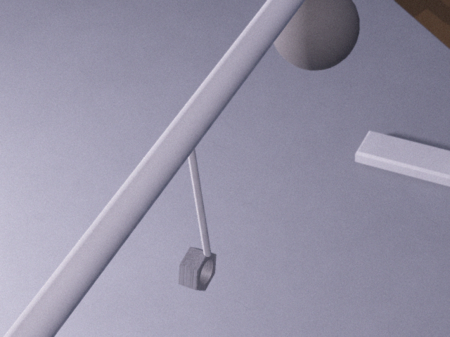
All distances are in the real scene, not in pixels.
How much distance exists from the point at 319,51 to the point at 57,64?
0.574 m

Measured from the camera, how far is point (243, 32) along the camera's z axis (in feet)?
1.442

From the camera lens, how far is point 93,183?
89.8 cm

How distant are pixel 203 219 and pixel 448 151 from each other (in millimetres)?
468

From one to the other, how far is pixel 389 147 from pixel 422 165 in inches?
1.27

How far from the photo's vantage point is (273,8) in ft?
1.470

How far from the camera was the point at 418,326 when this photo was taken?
30.01 inches

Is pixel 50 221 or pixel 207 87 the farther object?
pixel 50 221

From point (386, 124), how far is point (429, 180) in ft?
0.252

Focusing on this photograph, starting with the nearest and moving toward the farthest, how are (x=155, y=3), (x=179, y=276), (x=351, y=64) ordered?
(x=179, y=276)
(x=351, y=64)
(x=155, y=3)

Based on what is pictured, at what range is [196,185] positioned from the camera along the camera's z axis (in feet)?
1.397

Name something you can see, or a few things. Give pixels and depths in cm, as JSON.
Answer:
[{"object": "nut", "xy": [197, 269], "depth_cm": 45.0}]

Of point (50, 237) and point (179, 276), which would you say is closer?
point (179, 276)

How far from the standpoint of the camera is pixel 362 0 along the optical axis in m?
1.046

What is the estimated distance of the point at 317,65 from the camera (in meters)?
0.489

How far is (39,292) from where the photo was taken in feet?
1.150

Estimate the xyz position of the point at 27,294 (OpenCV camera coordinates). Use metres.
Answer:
(-0.145, 0.093, 0.818)

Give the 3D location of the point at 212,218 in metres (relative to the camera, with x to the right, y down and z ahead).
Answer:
(-0.009, 0.039, 0.857)
